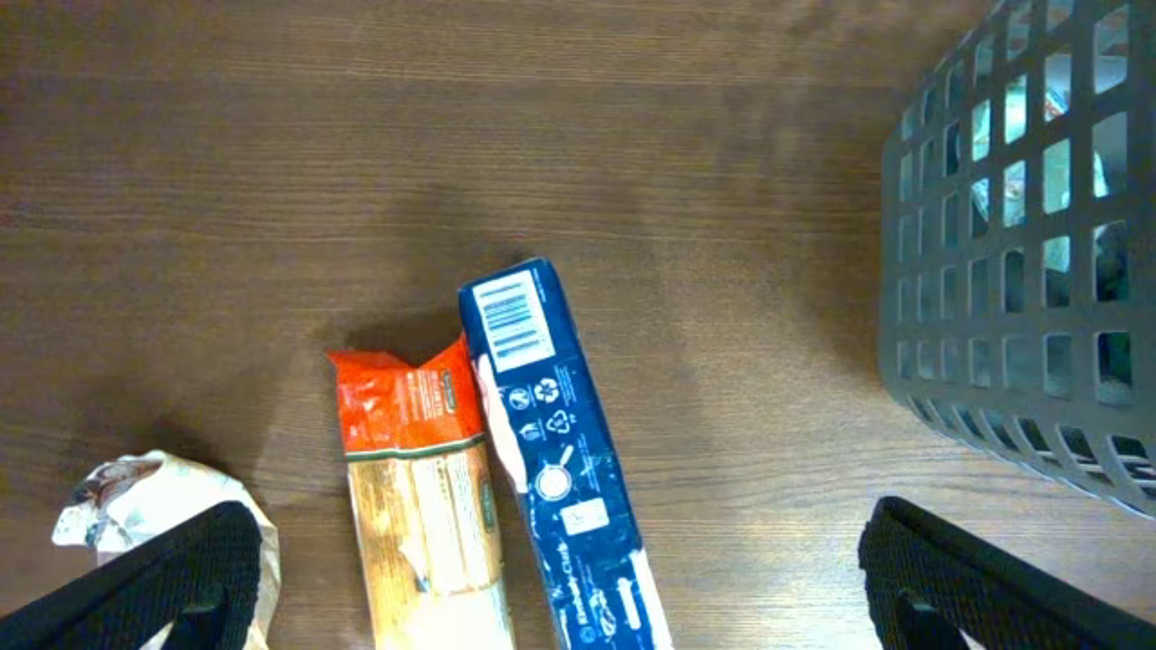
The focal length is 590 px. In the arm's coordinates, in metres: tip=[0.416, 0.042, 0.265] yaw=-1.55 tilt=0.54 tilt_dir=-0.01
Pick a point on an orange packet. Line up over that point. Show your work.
Orange packet: at (425, 488)
Where the gripper would land: (570, 425)
Offset right in the image ≈ -0.080 m
Offset up in the image ≈ -0.038 m
Image right, in the arm's axes = (cos(yaw), sin(yaw)) = (cos(-1.55), sin(-1.55)) = (0.021, -1.000)
Image up, in the arm's axes = (-sin(yaw), cos(yaw)) = (1.000, 0.021)
Move = offset right × image right + offset up × image up = -0.080 × (0.021, -1.000) + (-0.038) × (1.000, 0.021) = (-0.040, 0.079) m
Goal = tip + move = (0.416, 0.042) + (-0.040, 0.079) = (0.376, 0.121) m
Distance to move = √((-0.040)² + 0.079²) = 0.089 m
Lined up before the move (within 0.02 m)? 0.089 ≥ 0.02, so no
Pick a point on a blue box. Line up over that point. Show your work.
Blue box: at (550, 472)
Where the gripper would land: (570, 425)
Offset right in the image ≈ -0.009 m
Offset up in the image ≈ -0.023 m
Image right, in the arm's axes = (cos(yaw), sin(yaw)) = (cos(-1.55), sin(-1.55)) = (0.021, -1.000)
Image up, in the arm's axes = (-sin(yaw), cos(yaw)) = (1.000, 0.021)
Move = offset right × image right + offset up × image up = -0.009 × (0.021, -1.000) + (-0.023) × (1.000, 0.021) = (-0.023, 0.009) m
Goal = tip + move = (0.416, 0.042) + (-0.023, 0.009) = (0.393, 0.051) m
Distance to move = √((-0.023)² + 0.009²) = 0.025 m
Lined up before the move (within 0.02 m)? 0.025 ≥ 0.02, so no
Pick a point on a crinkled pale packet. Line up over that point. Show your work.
Crinkled pale packet: at (147, 515)
Where the gripper would land: (570, 425)
Offset right in the image ≈ -0.225 m
Offset up in the image ≈ -0.051 m
Image right, in the arm's axes = (cos(yaw), sin(yaw)) = (cos(-1.55), sin(-1.55)) = (0.021, -1.000)
Image up, in the arm's axes = (-sin(yaw), cos(yaw)) = (1.000, 0.021)
Move = offset right × image right + offset up × image up = -0.225 × (0.021, -1.000) + (-0.051) × (1.000, 0.021) = (-0.056, 0.224) m
Goal = tip + move = (0.416, 0.042) + (-0.056, 0.224) = (0.360, 0.266) m
Distance to move = √((-0.056)² + 0.224²) = 0.231 m
Lined up before the move (within 0.02 m)? 0.231 ≥ 0.02, so no
